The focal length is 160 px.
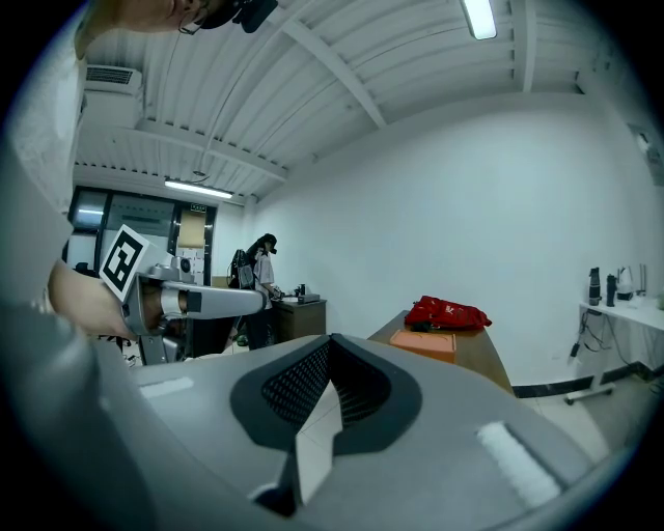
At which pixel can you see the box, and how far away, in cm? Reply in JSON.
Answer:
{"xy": [424, 343], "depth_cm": 48.8}

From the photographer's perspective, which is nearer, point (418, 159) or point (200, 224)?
point (418, 159)

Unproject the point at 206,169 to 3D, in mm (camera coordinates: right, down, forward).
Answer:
(-2202, -1617, 2061)

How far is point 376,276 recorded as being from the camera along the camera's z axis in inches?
55.60

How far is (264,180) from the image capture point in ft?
8.893

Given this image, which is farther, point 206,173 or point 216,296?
point 206,173

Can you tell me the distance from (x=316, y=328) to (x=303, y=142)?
2387mm

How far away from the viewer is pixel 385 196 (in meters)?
1.367

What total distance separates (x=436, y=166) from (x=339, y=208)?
1046 mm

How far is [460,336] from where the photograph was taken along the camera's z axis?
616mm

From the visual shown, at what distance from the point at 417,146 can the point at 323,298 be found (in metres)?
1.867

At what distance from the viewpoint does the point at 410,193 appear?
3.998 ft

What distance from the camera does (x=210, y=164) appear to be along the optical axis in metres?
1.955

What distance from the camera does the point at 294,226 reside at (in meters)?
2.240

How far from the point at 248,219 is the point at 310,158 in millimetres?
2020

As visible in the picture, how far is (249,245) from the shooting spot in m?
3.236

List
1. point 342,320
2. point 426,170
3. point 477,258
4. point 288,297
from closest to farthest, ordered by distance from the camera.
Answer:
point 477,258, point 426,170, point 342,320, point 288,297

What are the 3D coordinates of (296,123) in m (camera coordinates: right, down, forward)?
(-0.442, -1.657, 1.494)
